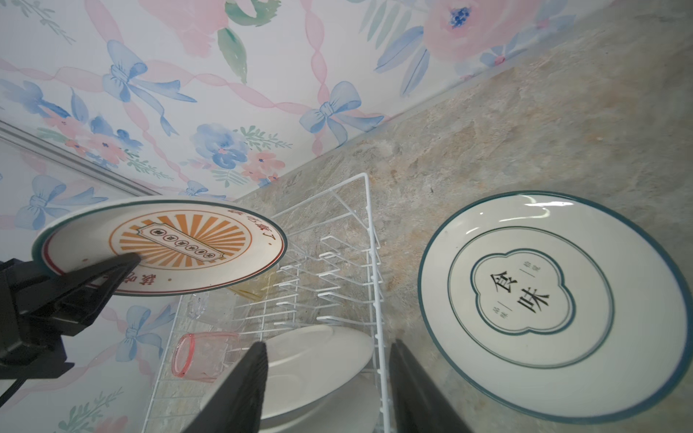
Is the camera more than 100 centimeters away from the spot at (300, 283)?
no

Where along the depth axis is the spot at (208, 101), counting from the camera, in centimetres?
49.4 centimeters

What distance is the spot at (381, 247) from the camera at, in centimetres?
38.9 centimeters

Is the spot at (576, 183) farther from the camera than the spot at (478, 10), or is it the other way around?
the spot at (478, 10)

